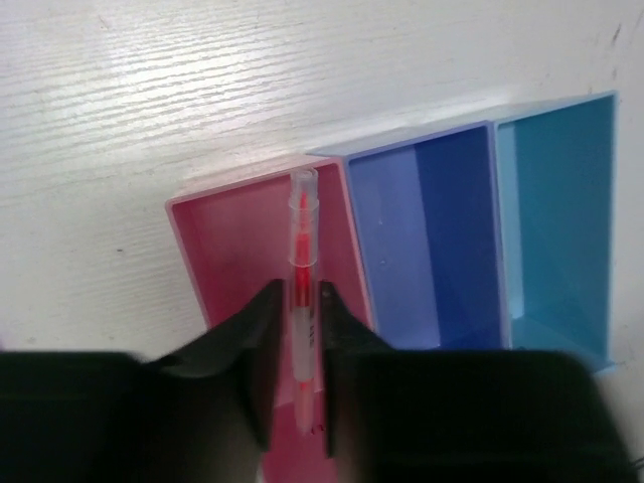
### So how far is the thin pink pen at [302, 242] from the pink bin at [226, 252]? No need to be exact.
Best guess: 113 millimetres.

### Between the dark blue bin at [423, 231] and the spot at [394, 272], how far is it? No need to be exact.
Looks like 33 millimetres.

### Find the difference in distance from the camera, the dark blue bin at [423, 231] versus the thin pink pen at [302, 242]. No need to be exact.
My estimate is 133 millimetres.

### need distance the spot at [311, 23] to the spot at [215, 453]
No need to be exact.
Approximately 220 millimetres.

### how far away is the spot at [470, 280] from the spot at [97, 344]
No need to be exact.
They're about 222 millimetres apart.

